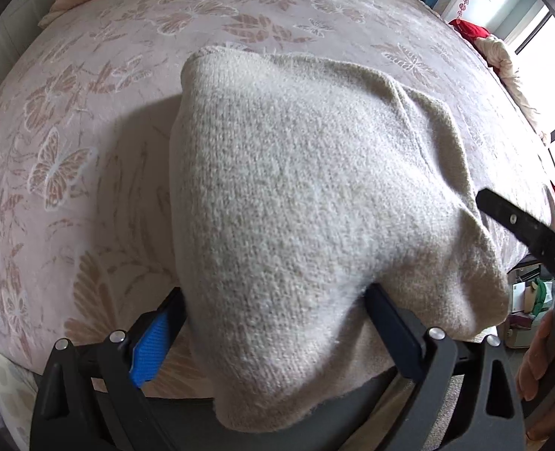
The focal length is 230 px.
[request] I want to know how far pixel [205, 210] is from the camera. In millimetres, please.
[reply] 94 millimetres
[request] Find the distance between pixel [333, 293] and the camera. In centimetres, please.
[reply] 9.4 centimetres
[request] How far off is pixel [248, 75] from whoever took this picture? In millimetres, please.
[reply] 134 millimetres
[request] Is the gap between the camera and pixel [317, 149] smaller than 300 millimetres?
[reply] yep
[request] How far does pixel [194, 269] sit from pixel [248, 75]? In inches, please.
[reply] 5.1 inches
